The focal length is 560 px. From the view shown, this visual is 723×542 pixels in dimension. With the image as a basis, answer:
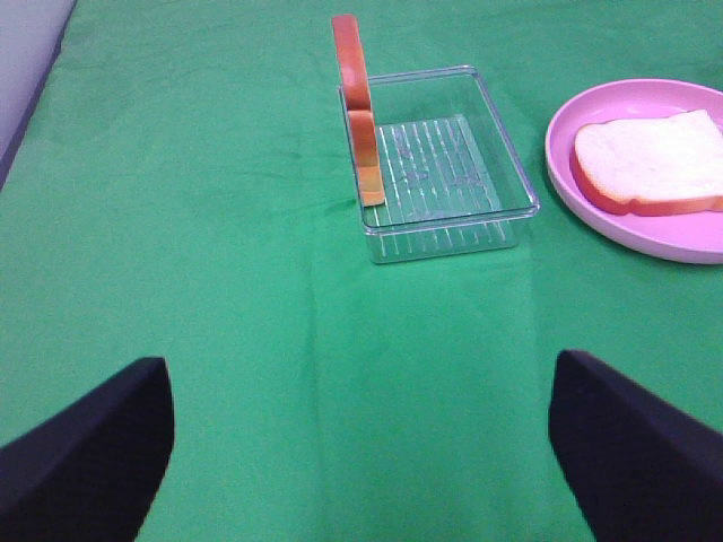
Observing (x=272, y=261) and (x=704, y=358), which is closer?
(x=704, y=358)

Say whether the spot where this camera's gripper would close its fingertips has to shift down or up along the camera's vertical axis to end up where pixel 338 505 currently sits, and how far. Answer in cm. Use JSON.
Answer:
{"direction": "down", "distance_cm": 12.3}

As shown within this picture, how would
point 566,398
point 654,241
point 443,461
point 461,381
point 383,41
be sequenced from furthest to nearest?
point 383,41 → point 654,241 → point 461,381 → point 443,461 → point 566,398

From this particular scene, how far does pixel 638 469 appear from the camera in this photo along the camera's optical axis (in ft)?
0.29

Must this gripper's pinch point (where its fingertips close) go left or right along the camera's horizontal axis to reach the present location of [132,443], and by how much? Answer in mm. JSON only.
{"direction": "left", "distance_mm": 41}

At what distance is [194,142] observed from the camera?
0.55 meters

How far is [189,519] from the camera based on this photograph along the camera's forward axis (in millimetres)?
334

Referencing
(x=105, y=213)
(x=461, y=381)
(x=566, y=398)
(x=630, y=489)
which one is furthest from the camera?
(x=105, y=213)

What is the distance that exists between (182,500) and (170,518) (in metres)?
0.01

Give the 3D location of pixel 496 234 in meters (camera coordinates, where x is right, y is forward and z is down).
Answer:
(0.112, 0.457, -0.010)

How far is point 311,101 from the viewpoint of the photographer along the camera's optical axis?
1.926 ft

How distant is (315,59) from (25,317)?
0.40 metres

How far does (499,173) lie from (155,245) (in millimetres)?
301

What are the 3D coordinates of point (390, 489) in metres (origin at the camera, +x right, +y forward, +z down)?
(0.019, 0.339, 0.147)

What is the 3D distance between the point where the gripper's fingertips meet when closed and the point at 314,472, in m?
0.25

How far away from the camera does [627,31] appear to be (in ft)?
2.10

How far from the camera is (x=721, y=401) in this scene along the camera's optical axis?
36.4 centimetres

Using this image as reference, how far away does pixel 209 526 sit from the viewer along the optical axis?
0.33m

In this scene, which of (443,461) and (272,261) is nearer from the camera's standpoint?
(443,461)

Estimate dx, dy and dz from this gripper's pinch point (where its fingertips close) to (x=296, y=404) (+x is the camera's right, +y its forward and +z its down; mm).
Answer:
(-42, 254, 75)

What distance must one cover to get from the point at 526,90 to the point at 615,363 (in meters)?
0.31

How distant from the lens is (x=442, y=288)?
429mm

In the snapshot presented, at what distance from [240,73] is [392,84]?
19.2cm

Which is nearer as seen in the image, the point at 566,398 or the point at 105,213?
the point at 566,398

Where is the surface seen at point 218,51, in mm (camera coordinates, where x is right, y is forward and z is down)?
(-164, 655, -228)

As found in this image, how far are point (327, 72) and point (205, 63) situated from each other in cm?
14.3

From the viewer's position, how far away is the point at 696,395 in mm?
367
